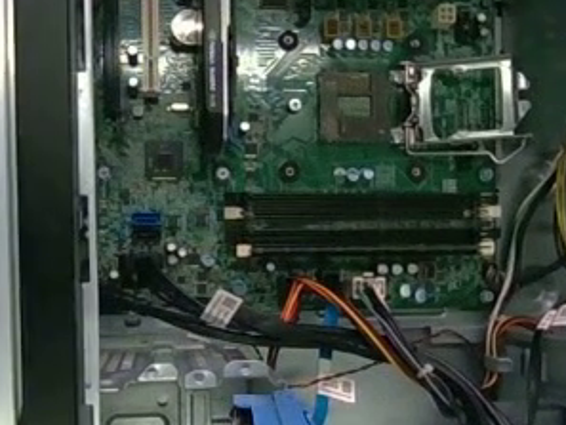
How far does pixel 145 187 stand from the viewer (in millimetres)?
426

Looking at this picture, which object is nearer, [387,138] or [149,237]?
[149,237]

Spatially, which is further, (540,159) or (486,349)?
(540,159)

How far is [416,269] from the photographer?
44.0 centimetres

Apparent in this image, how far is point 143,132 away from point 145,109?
0.042 ft

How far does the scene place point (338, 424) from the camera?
453 millimetres

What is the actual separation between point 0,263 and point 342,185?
202 mm

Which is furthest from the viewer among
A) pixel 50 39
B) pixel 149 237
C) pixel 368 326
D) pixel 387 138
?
pixel 387 138

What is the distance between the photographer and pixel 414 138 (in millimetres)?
451

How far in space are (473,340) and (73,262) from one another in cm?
27.7

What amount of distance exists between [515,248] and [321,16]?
17.8 cm

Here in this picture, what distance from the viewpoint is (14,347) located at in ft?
1.39

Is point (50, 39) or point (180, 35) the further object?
point (180, 35)

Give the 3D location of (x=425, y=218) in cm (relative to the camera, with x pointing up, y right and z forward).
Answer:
(-0.4, 8.3, 44.5)

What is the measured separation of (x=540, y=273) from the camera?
1.531 ft

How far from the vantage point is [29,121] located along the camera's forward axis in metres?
0.27

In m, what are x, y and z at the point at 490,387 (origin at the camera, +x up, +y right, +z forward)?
(-0.098, 0.116, 0.419)

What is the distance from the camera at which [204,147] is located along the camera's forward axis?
0.43 m

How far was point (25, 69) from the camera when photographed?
0.874ft

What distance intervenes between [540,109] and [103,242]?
0.822ft

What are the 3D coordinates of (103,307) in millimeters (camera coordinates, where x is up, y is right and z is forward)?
(-52, -99, 410)

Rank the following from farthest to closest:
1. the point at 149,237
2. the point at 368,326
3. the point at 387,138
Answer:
the point at 387,138 > the point at 149,237 > the point at 368,326
